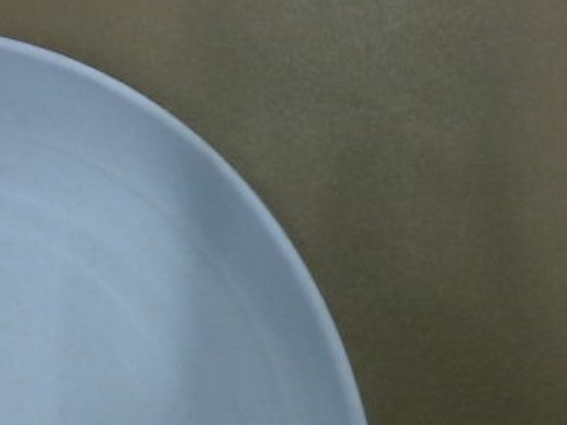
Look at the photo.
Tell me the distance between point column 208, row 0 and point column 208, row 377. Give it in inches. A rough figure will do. approx. 4 in
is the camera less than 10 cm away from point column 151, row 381 no
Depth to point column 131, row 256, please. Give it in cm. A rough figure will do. approx. 19 cm
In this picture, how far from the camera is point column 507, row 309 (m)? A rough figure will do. approx. 0.19 m
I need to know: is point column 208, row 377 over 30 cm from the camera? no
